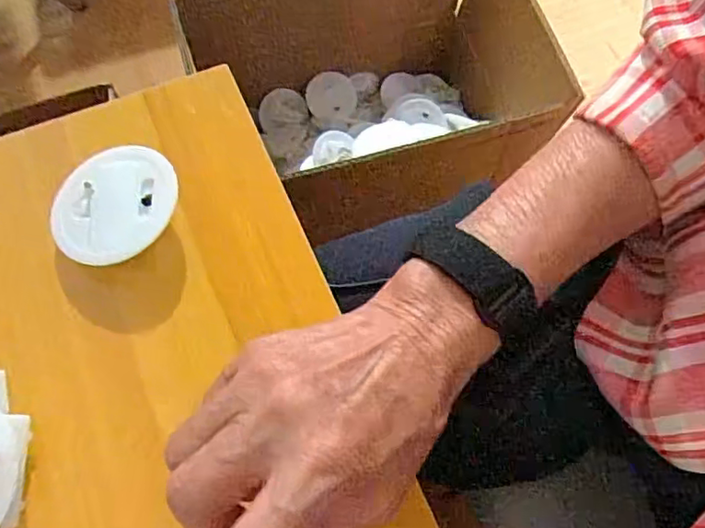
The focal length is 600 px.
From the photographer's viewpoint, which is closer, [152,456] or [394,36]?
[152,456]

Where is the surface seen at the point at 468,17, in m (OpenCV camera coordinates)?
(0.154, -0.326, 0.790)

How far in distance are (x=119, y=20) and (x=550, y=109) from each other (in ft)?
2.617

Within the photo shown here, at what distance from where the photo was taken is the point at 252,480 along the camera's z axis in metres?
0.202

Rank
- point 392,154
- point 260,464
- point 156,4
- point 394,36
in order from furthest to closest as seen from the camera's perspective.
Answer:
point 156,4
point 394,36
point 392,154
point 260,464

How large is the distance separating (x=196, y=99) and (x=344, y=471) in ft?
0.790

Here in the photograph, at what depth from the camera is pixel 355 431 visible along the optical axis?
7.91 inches

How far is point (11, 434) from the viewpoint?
10.23 inches

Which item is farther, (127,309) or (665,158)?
(127,309)

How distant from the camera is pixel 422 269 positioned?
253mm

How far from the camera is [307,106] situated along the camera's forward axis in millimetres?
814

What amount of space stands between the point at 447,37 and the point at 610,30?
1.270 feet

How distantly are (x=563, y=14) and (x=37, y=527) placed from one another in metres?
1.054

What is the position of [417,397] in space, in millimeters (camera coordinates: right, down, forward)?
(24, 50, 223)

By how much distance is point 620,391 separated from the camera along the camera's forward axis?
0.986 feet

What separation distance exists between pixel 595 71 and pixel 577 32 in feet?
0.244

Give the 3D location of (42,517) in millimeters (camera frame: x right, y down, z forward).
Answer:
(-136, 111, 262)

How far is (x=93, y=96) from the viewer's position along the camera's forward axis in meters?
0.636

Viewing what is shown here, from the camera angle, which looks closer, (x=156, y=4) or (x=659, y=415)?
(x=659, y=415)

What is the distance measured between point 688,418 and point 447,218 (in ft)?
0.595

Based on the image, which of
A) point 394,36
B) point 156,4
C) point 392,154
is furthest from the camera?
point 156,4

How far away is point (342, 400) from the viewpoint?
0.205m

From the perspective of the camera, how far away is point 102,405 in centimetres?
28.2
